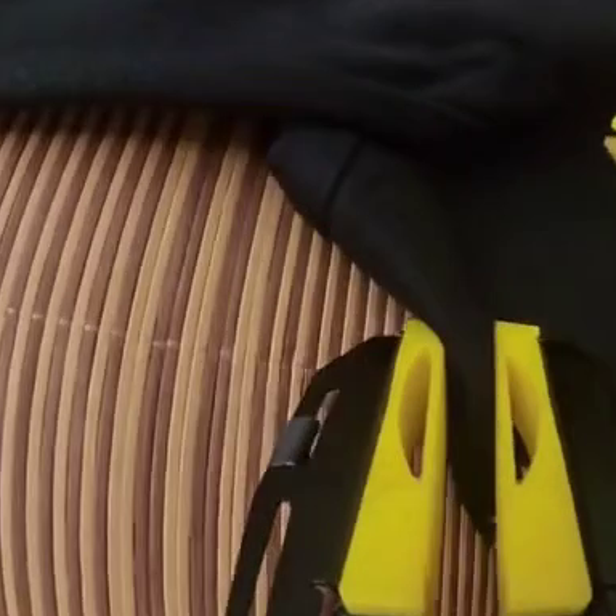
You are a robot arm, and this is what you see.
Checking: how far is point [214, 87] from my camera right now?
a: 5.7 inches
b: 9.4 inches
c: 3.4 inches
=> a
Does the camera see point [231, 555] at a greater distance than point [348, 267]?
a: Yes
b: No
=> b
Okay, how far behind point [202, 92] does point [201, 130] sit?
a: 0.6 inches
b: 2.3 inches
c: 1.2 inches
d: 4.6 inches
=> c
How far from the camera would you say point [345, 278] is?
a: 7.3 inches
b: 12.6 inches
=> a
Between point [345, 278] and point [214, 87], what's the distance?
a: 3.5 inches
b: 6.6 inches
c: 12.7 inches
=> a
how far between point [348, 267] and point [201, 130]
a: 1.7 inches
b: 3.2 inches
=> b
